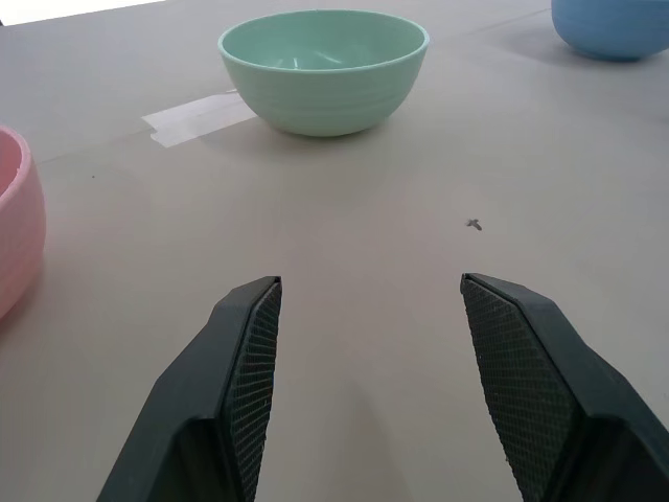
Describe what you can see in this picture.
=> My two dark gripper fingers are open above a pale surface with a green bowl, part of a pink object at the left edge and part of a blue object at the top right.
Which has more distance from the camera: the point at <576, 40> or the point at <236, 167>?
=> the point at <576, 40>
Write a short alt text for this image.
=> An open gripper faces a pale tabletop with pastel-coloured dishes.
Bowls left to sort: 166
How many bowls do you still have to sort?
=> I still have 166 bowls left to sort.
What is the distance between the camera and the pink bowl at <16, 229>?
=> 14.9 cm
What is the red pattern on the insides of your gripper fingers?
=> It isn't red; the textured pads are dark.
